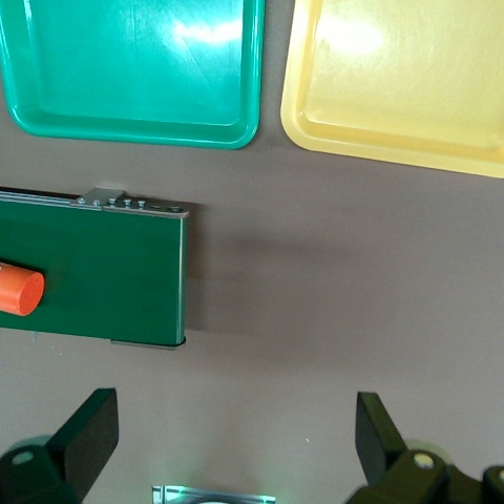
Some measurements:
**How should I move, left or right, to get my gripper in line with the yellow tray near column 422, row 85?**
I'd say right.

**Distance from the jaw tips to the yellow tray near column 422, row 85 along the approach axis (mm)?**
260 mm.

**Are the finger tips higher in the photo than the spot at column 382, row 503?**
Yes.

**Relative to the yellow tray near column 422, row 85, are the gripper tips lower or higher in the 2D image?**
The gripper tips are lower in the 2D image.

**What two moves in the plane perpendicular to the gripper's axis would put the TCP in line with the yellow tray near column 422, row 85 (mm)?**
Move 168 mm to the right and 198 mm up.

